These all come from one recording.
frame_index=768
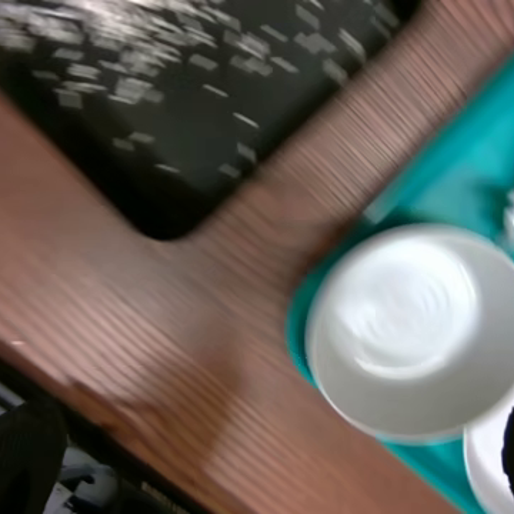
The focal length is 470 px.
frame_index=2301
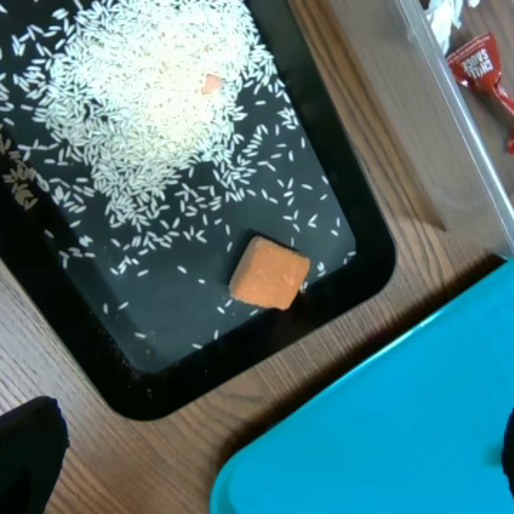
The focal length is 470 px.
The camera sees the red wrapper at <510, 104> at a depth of 11.5in.
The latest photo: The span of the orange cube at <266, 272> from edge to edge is 1.6in.
